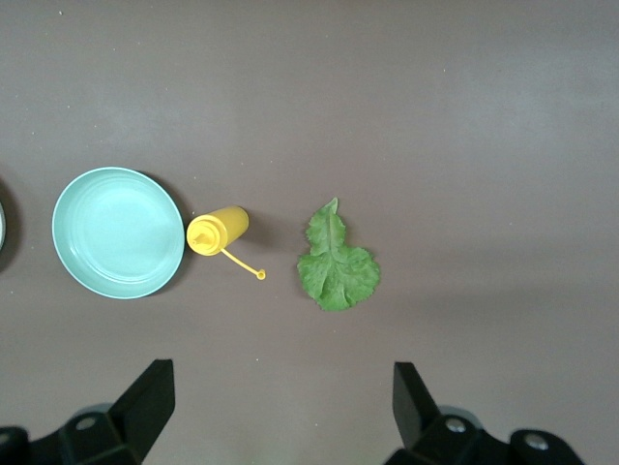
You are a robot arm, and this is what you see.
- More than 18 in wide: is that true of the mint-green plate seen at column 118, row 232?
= no
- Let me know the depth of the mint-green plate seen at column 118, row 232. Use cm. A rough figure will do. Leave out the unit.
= 57
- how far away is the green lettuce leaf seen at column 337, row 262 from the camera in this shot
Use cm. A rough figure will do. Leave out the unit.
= 56
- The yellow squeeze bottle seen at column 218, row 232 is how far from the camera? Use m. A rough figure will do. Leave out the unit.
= 0.42
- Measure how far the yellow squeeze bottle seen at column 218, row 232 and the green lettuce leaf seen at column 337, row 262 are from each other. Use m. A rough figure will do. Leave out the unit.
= 0.20
